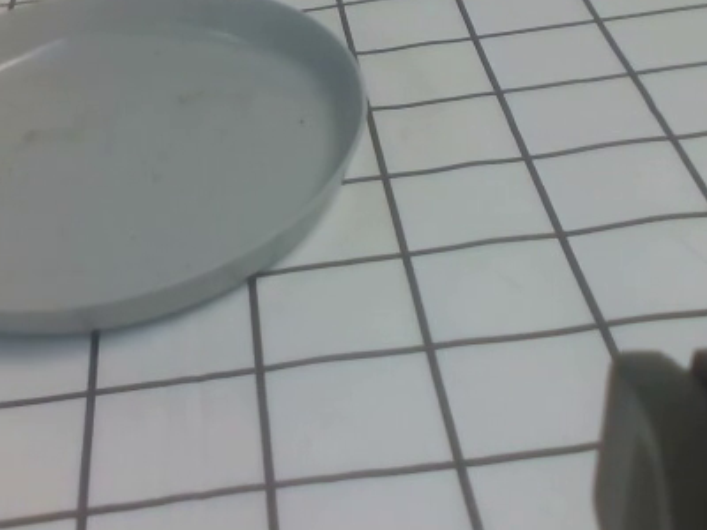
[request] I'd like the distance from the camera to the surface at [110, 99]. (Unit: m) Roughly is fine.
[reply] It's 0.41 m away.
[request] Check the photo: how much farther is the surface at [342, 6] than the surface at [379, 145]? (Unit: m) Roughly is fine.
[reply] The gap is 0.08 m.
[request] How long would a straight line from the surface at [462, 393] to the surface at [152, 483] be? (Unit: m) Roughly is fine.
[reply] Approximately 0.09 m.
